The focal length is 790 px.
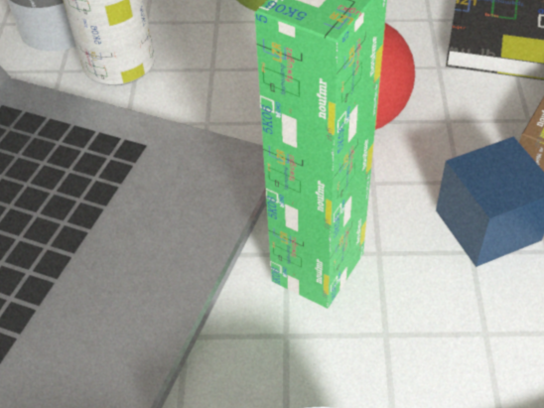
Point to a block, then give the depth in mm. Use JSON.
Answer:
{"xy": [495, 201], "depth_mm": 440}

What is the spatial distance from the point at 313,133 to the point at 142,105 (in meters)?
0.245

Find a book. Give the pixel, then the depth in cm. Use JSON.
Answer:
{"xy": [534, 0], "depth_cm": 60.2}

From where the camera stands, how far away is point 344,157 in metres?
0.369

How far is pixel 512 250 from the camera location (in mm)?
473

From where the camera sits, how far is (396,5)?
629 mm

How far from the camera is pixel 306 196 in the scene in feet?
1.269

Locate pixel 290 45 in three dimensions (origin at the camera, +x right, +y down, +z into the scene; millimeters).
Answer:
(7, -64, 319)

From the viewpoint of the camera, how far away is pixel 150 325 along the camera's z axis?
1.441ft

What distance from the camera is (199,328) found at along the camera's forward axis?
17.40 inches

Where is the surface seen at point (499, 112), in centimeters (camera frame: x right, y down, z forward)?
(16.0, -6.4, 55.0)

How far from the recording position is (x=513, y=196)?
1.449ft

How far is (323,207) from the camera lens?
386 millimetres

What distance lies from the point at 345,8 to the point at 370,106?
68mm
